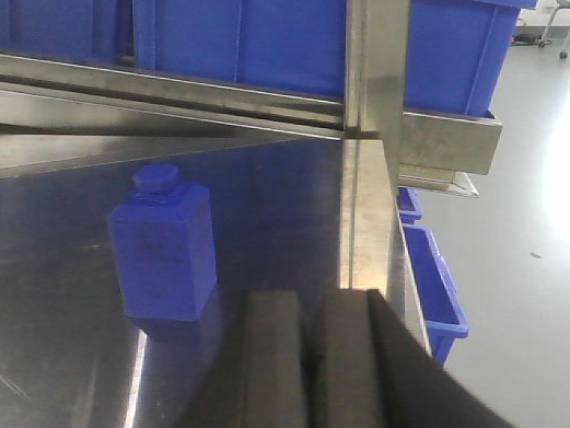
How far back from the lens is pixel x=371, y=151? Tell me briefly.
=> Somewhere near 55.2 cm.
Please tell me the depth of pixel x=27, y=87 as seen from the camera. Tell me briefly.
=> Maybe 62.2 cm.
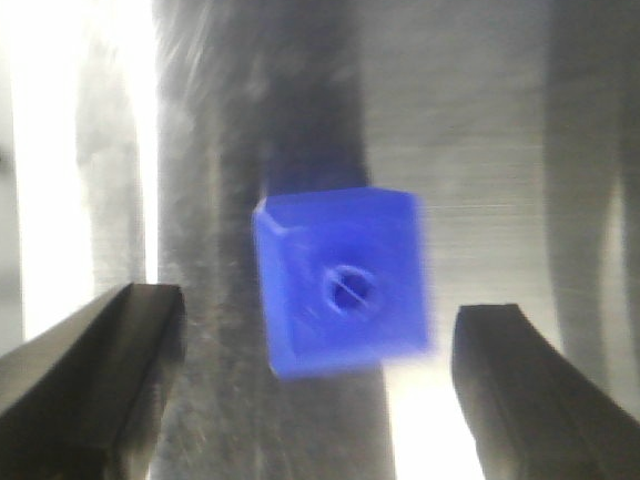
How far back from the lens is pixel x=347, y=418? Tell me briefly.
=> Somewhere near 20.7 cm.
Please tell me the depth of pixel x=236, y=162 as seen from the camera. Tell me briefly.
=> Maybe 19.2 cm.
